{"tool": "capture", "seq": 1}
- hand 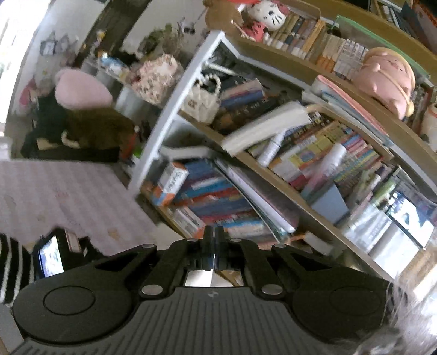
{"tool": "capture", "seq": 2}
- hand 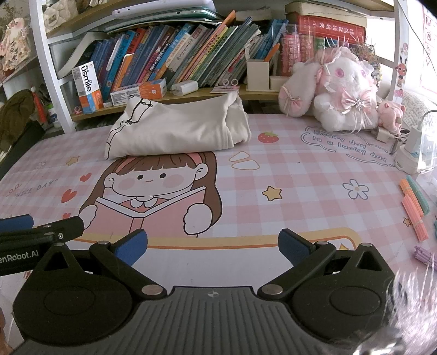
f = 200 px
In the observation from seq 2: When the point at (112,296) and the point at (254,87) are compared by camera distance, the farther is the point at (254,87).
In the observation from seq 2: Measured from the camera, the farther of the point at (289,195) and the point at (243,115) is the point at (243,115).
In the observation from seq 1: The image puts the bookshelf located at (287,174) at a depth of 495 mm.
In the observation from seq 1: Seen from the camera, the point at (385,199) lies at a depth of 297 mm.
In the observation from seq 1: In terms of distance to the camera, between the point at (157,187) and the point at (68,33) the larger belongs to the point at (68,33).
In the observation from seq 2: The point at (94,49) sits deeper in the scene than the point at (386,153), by 145 mm.
